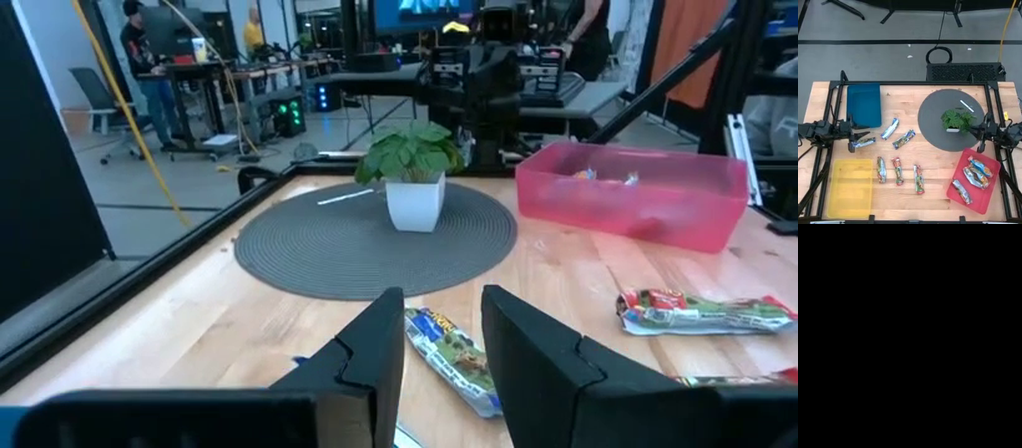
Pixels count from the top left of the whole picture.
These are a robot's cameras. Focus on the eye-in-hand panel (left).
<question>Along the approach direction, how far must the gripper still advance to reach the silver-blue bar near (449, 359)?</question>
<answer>Approximately 0.158 m</answer>
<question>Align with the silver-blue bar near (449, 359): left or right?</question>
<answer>Right</answer>
